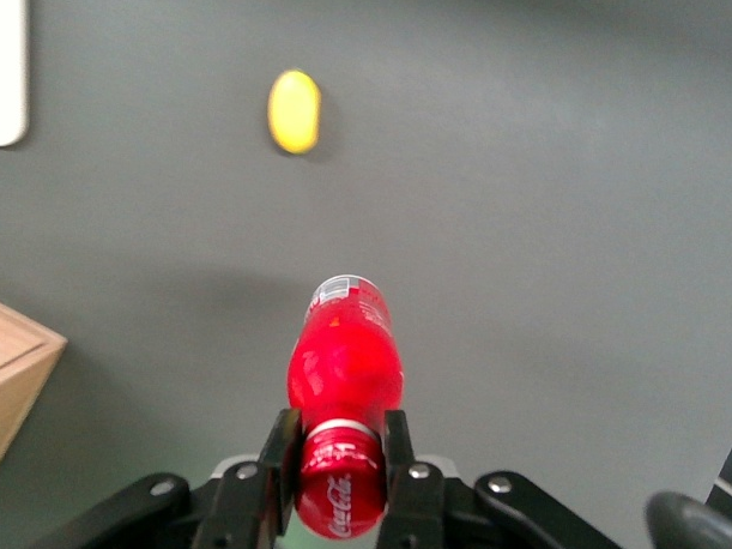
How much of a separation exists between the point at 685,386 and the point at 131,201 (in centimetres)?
76.6

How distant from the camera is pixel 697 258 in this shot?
0.589 metres

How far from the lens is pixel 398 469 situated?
0.110 m

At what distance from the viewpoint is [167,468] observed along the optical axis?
2.062 feet

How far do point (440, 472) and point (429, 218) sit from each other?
1.553ft

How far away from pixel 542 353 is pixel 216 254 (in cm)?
43.9

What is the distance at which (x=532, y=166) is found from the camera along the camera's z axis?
55.3 cm

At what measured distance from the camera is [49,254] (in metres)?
0.551

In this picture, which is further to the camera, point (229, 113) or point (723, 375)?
point (723, 375)

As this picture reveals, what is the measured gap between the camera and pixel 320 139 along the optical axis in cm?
53.4

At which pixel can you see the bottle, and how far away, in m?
[343,368], 0.171 m

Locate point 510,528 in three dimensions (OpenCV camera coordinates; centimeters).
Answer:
(2.9, 5.0, 9.0)

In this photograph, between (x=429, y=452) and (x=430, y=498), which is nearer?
(x=430, y=498)

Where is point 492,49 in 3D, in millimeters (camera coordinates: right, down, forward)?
(144, -254, 520)

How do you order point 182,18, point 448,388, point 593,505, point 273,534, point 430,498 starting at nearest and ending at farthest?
point 430,498 → point 273,534 → point 182,18 → point 448,388 → point 593,505

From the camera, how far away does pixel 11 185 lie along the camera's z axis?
0.531 meters

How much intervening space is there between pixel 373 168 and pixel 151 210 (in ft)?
0.876

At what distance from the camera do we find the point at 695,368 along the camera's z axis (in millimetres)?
628
